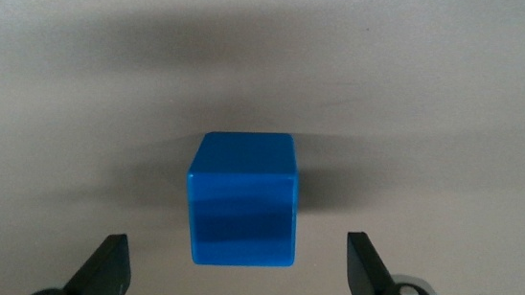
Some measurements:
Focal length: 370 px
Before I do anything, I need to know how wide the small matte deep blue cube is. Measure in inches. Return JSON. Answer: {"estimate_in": 2.0}
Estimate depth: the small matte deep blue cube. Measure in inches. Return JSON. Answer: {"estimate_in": 6.6}
